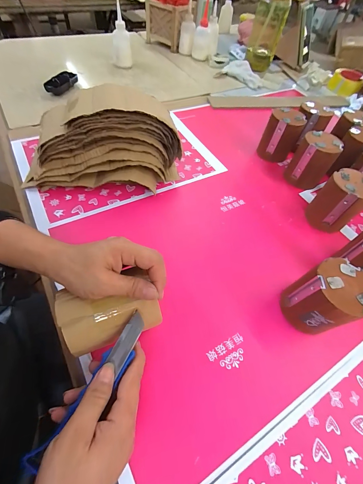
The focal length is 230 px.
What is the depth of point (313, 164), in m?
0.485
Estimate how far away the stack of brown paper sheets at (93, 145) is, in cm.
43.7
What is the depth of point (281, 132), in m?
0.527
